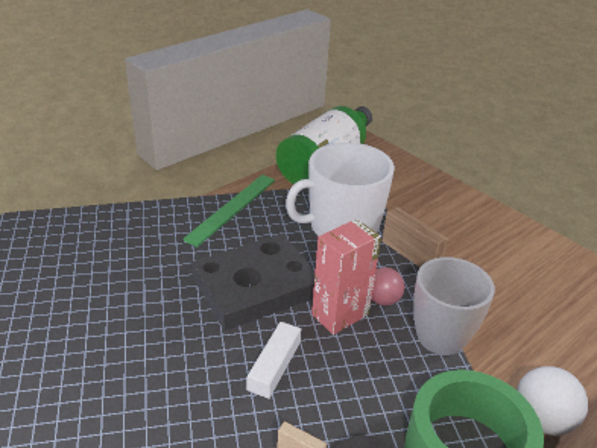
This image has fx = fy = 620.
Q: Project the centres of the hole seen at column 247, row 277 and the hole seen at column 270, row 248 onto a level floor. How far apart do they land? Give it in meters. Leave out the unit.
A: 0.054
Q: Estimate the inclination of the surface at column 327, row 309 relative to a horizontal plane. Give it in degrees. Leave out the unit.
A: 90
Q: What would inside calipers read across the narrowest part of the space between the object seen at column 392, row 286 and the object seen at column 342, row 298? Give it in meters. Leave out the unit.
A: 0.007
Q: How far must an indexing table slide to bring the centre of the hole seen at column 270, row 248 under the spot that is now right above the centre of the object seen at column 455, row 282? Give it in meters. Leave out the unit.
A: 0.203
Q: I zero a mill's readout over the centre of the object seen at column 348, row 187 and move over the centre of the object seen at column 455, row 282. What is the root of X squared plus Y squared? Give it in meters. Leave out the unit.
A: 0.200
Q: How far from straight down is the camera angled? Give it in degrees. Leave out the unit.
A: 52
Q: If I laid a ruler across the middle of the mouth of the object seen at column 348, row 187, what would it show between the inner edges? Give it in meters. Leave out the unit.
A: 0.088
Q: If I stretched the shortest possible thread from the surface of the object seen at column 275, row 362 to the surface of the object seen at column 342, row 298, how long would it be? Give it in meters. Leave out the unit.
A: 0.033
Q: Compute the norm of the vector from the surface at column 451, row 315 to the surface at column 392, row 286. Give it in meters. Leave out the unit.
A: 0.087
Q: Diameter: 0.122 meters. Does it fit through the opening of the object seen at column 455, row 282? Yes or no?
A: no
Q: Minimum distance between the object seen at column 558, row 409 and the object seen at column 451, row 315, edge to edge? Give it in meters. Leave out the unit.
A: 0.057
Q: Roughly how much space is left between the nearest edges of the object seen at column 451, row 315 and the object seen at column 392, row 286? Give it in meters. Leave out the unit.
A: 0.022
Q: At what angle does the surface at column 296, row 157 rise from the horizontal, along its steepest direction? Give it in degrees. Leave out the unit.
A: 90
